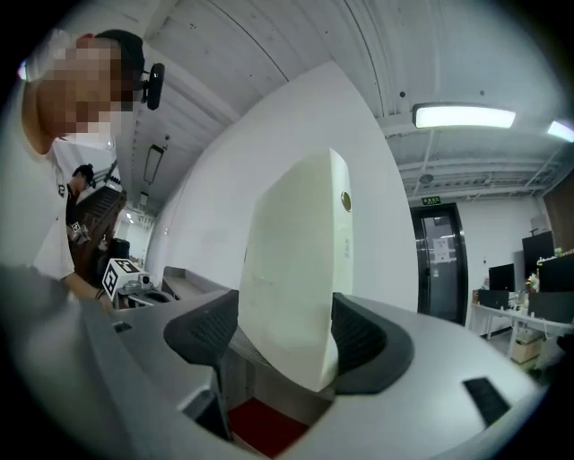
Operator: how far away is the spot at x=261, y=157 from the spot at x=361, y=154
In inches, please. Number only.
Robot: 16.7
Operator: how far away is the spot at x=294, y=126 from the spot at x=368, y=207
In inches, please. Number only.
Robot: 19.4
Operator: how far away is the spot at x=226, y=324 from the spot at x=232, y=133
In inches, please. Number only.
Robot: 54.4
Operator: Is the spot at x=294, y=126 farther from the camera than the spot at x=232, y=133, or is it the other way around?
Robot: spot at x=232, y=133
Operator: Who's closer to the camera, the spot at x=261, y=157 or the spot at x=368, y=207?
Robot: spot at x=368, y=207
